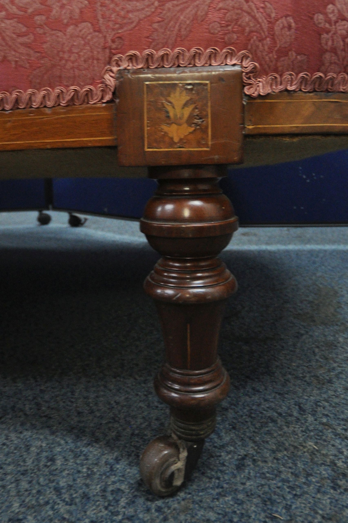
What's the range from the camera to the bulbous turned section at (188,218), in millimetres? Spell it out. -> three hundred eighty-four millimetres
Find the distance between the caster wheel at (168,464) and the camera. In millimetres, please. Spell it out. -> four hundred nineteen millimetres
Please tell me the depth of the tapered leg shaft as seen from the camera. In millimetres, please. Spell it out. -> three hundred ninety-one millimetres
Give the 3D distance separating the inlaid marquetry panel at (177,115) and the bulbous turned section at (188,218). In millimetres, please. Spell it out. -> sixty-two millimetres
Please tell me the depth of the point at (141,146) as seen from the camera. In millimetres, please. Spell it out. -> three hundred eighty millimetres
